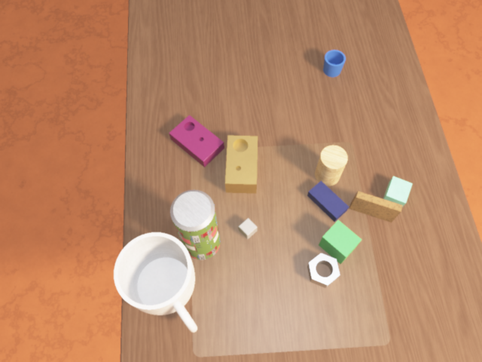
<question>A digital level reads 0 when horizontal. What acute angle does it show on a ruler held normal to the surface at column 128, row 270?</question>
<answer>3°</answer>
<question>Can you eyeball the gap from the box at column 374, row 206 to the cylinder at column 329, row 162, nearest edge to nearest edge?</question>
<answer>3.8 cm</answer>
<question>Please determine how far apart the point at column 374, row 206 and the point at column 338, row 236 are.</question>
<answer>7.2 cm</answer>
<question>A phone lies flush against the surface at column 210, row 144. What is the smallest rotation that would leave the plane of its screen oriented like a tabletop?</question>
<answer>0°</answer>
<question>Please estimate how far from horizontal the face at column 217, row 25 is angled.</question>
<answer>0°</answer>
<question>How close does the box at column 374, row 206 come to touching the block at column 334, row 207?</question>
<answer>0.5 cm</answer>
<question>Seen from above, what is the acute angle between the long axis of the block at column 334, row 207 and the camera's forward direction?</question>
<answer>40°</answer>
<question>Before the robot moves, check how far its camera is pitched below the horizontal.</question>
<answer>65°</answer>
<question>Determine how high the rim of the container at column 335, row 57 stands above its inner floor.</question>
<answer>2.9 cm</answer>
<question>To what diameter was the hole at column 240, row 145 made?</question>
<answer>2.4 cm</answer>
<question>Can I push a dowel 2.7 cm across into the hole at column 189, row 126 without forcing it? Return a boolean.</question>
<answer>False</answer>
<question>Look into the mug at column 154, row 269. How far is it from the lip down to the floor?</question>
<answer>8.1 cm</answer>
